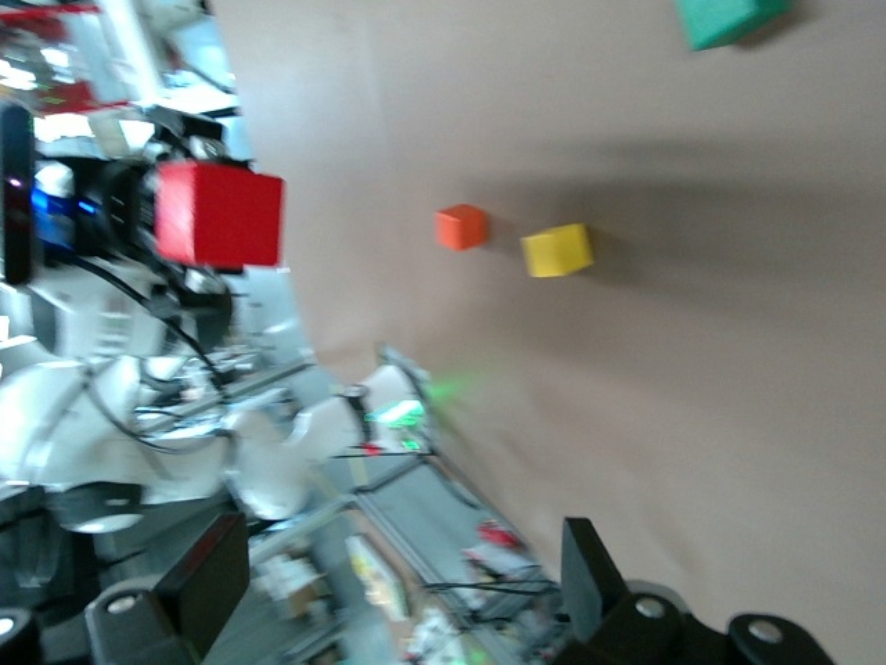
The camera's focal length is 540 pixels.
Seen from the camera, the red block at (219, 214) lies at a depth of 29.3 centimetres.
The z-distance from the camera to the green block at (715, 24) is 37.9 centimetres.
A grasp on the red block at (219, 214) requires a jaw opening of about 5.5 centimetres.
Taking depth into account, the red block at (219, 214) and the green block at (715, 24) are 36.3 centimetres apart.
